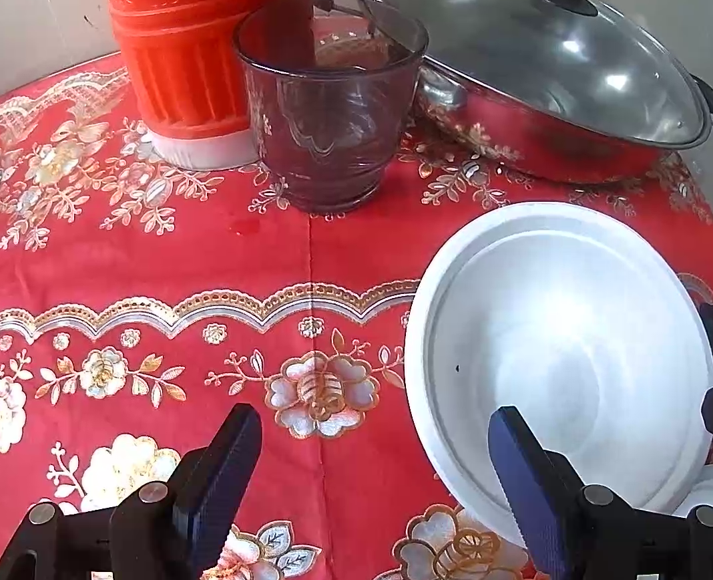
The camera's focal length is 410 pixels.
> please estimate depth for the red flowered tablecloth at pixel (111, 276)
21.0 centimeters.
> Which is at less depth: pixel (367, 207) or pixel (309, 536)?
Pixel (309, 536).
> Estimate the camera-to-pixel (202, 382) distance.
18.6 centimeters.
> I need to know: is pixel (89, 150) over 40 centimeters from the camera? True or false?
False.
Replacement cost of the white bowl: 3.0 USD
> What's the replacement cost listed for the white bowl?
It's listed at 3.0 USD.
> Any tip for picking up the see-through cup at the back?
Grip gently, keep it upright.
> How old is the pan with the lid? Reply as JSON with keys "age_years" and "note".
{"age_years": null, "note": "can't tell from the photo"}
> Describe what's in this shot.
A two-fingered gripper reaches over a table with a red floral cloth, holding a white bowl, a see-through cup, a ribbed red container and a pan with a glass lid.
